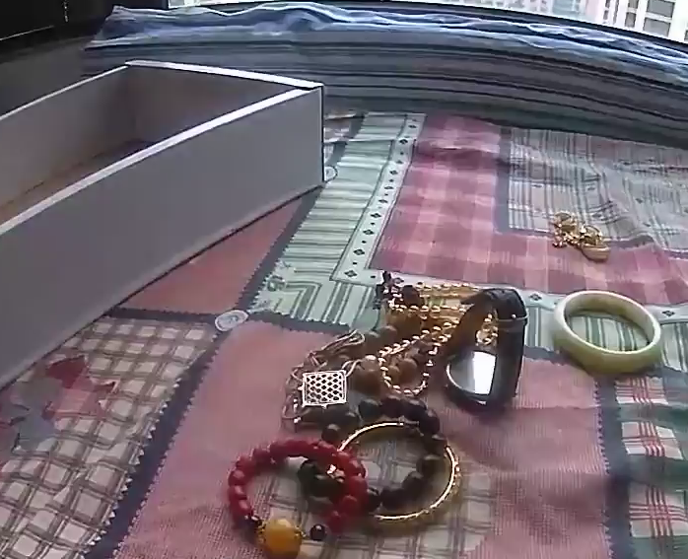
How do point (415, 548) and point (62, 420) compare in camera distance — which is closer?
point (415, 548)

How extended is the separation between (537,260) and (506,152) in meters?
0.21

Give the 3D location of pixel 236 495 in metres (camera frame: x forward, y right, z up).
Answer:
(0.282, -0.056, -0.103)

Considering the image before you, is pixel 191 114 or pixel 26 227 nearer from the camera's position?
pixel 26 227

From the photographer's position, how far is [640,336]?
1.242 feet

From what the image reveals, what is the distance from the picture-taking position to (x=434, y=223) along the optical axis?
0.52 m

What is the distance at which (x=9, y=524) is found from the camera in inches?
10.69

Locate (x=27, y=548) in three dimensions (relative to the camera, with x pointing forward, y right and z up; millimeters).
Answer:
(250, -163, -120)

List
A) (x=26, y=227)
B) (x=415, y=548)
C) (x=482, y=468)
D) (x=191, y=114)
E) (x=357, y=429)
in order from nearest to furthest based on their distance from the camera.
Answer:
1. (x=415, y=548)
2. (x=482, y=468)
3. (x=357, y=429)
4. (x=26, y=227)
5. (x=191, y=114)

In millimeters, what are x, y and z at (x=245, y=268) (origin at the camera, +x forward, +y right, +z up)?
(467, -76, 10)

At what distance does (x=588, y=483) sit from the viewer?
0.27 meters

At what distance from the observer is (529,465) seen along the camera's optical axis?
29.0cm

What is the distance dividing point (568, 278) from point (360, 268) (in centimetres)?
15.8

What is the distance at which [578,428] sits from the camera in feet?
1.02

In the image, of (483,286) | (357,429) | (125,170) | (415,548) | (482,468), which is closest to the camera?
(415,548)

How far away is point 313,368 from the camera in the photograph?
363 mm

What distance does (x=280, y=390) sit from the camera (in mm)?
351

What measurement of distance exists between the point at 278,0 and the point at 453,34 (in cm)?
28.1

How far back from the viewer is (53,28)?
3.222 ft

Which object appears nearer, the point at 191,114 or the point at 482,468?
the point at 482,468

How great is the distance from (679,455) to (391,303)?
8.31 inches

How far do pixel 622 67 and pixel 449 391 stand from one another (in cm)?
53.1

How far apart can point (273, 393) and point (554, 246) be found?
269mm
